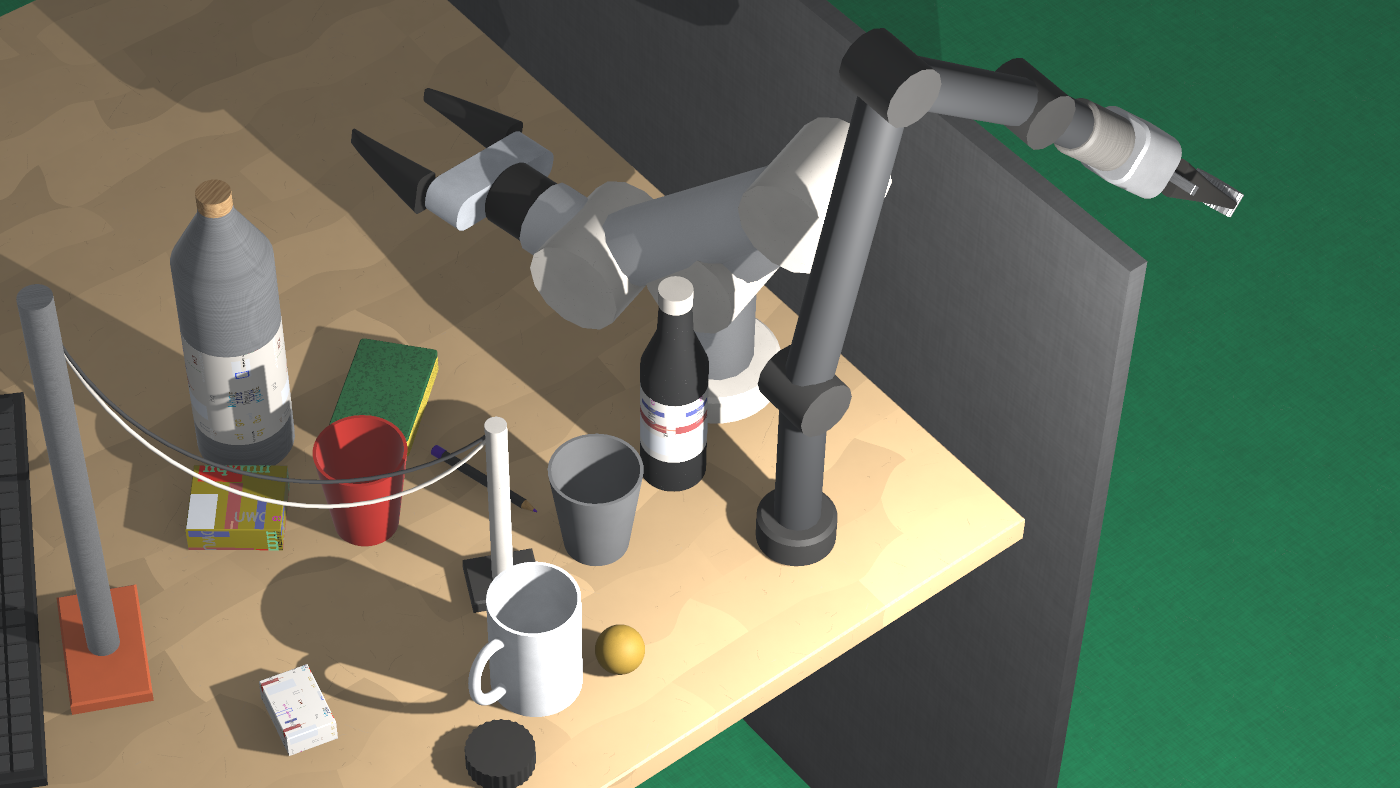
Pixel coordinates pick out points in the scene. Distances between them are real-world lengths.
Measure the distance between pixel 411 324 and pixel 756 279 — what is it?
37.4cm

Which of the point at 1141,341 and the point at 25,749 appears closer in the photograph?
the point at 25,749

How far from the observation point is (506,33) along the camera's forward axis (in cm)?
341.8

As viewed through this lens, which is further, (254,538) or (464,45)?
(464,45)

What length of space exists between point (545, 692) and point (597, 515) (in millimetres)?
165

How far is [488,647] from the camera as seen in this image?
2.634 meters

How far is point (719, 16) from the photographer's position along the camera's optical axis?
3.036m

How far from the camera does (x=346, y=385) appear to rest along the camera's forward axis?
2.920 m

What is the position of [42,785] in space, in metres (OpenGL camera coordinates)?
(-0.542, -0.323, -2.649)

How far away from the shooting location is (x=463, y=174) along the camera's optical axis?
114.36 inches

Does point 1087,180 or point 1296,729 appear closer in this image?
point 1296,729

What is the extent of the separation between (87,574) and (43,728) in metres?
0.142

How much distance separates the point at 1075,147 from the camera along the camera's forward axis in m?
2.753

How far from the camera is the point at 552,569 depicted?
2675 mm

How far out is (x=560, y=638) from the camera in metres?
2.638

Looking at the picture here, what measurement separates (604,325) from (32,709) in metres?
0.600

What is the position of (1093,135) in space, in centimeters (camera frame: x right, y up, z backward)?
(33.6, 22.1, -274.5)
